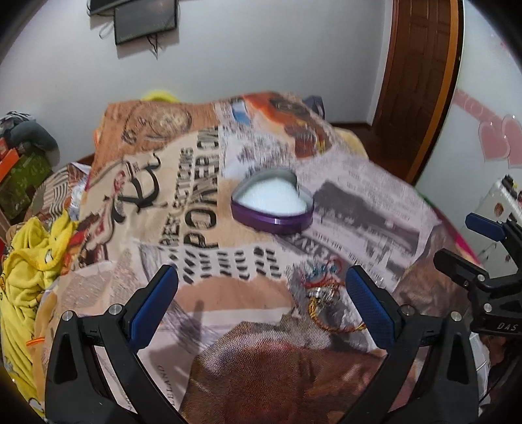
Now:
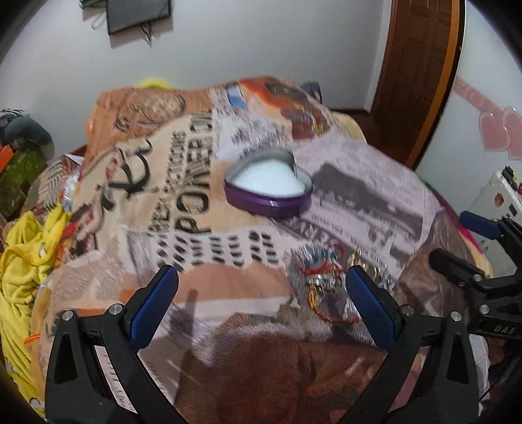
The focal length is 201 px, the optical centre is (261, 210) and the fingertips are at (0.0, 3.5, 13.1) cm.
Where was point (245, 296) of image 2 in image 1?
[250, 307]
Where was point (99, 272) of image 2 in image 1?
[112, 281]
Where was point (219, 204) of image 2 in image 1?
[225, 221]
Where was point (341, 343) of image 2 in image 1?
[339, 350]
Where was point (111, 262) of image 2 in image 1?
[124, 273]
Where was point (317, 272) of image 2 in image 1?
[317, 285]
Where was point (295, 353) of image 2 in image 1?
[295, 358]
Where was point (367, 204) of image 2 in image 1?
[366, 220]
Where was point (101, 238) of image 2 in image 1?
[111, 249]
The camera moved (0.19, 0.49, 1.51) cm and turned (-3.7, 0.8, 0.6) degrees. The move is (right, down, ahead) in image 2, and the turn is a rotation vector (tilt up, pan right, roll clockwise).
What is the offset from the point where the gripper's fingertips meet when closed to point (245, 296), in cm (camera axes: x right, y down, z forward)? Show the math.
Match in image 1: (250, 307)
Lens distortion: small
Without the rotation = (250, 307) rotated by (3.7, -0.8, -0.6) degrees = (248, 292)
Disparity in y = 292 - 296 = -4 px, too small to triangulate
Depth ≈ 14.3 cm
Right of the camera ≈ -1.2 cm
Down from the camera ≈ 6.6 cm
Offset = (right, down, depth) - fingertips = (-1.2, 6.6, 14.3) - (0.0, 3.5, 13.1) = (-1.2, 3.1, 1.2) cm
Would closing now pinch that exact spot? no
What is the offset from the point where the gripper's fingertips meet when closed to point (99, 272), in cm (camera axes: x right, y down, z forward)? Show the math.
Match in image 1: (112, 281)
Lens distortion: too large to triangulate
Depth ≈ 12.3 cm
Right of the camera ≈ -13.9 cm
Down from the camera ≈ 5.3 cm
Offset = (right, down, depth) - fingertips = (-13.9, 5.3, 12.3) - (0.0, 3.5, 13.1) = (-13.9, 1.8, -0.8) cm
Would closing now pinch that exact spot? no
